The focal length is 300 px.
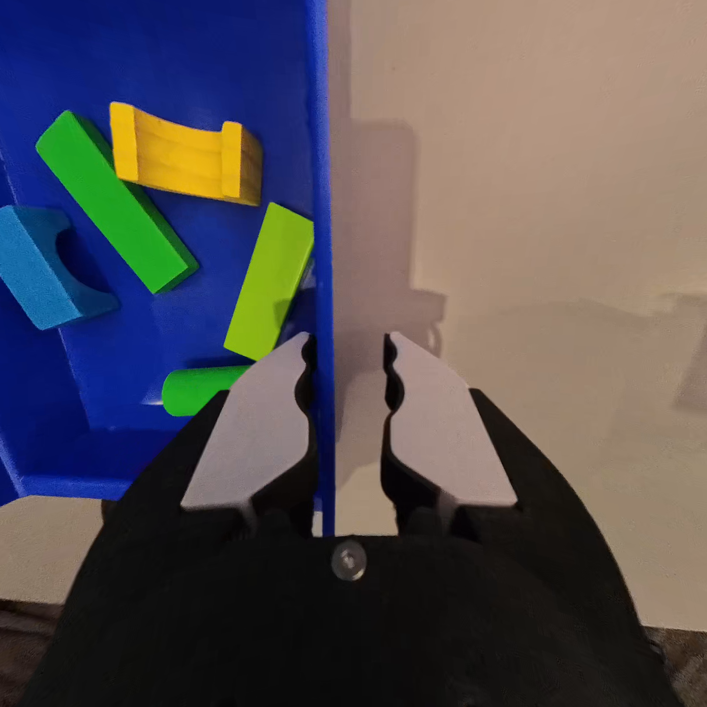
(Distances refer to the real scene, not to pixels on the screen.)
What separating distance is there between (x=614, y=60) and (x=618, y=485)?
269mm

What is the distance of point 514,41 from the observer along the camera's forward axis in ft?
0.474

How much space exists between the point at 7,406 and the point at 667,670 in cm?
246.0

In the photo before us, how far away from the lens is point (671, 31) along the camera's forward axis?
0.461ft

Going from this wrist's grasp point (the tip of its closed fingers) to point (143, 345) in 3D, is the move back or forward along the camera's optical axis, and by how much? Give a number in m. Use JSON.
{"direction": "forward", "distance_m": 0.059}

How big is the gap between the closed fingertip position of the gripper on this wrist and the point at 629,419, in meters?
0.211

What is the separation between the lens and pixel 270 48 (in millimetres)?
149

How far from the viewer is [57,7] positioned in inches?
5.76

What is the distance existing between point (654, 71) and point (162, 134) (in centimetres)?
24.4

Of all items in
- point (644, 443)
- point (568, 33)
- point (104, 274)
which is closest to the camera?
point (568, 33)

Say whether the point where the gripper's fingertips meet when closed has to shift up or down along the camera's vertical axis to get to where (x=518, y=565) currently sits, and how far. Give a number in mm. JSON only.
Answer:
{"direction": "down", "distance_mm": 44}

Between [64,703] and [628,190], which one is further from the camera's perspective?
[628,190]

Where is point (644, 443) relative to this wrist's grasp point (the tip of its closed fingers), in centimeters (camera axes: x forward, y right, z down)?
(6.9, 21.1, 7.2)

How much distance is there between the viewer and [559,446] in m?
0.217

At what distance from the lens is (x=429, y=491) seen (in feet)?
0.216

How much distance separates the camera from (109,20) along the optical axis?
147 millimetres

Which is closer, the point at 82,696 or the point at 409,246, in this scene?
the point at 82,696

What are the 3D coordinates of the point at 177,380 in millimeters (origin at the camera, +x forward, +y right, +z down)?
(183, -109, 16)

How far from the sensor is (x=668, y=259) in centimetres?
17.3

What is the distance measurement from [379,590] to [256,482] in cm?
3.4

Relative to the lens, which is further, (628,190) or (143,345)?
(143,345)

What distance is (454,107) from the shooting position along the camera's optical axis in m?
0.154

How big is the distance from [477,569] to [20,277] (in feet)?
0.794

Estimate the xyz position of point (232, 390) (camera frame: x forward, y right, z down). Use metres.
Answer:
(0.094, -0.038, 0.012)

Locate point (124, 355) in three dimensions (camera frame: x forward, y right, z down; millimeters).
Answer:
(206, -160, 1)

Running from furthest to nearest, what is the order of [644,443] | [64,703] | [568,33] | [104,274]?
[644,443], [104,274], [568,33], [64,703]

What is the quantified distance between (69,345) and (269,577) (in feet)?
0.810
